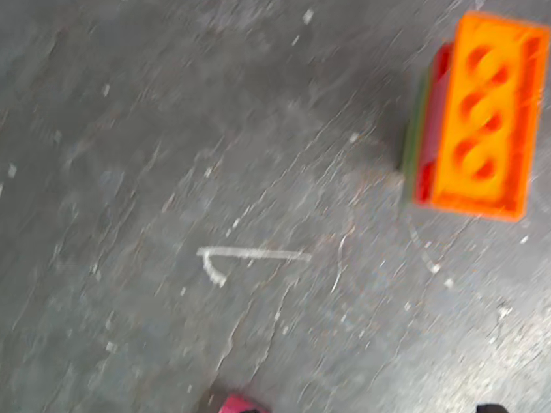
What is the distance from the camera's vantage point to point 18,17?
1.009 feet

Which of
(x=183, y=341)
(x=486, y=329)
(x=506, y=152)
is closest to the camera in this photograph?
(x=506, y=152)

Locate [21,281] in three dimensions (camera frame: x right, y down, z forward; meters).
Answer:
(-0.148, 0.042, 0.307)

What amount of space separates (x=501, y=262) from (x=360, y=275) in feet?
0.295

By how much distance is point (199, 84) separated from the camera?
289 mm

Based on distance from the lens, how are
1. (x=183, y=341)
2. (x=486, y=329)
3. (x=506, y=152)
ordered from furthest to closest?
1. (x=183, y=341)
2. (x=486, y=329)
3. (x=506, y=152)

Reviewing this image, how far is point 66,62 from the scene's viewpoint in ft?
0.993

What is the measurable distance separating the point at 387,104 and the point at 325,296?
120mm

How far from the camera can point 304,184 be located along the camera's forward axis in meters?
0.277

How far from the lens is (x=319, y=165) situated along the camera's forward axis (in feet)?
0.904

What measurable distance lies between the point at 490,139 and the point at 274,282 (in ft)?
0.558

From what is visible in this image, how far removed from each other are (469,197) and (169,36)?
8.66 inches

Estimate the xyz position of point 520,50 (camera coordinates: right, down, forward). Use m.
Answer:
(0.087, -0.052, 0.140)

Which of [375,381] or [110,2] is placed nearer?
[375,381]

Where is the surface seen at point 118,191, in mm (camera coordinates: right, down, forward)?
(-92, -9, 297)

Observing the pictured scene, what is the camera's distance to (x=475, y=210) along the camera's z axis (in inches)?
5.63

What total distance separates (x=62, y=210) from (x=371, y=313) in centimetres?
19.8

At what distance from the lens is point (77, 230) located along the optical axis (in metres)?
0.301

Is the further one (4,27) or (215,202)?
(4,27)

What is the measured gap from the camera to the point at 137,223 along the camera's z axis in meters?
0.295

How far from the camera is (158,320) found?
0.293 meters

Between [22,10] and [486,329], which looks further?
[22,10]

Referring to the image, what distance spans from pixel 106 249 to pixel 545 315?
27.7 cm
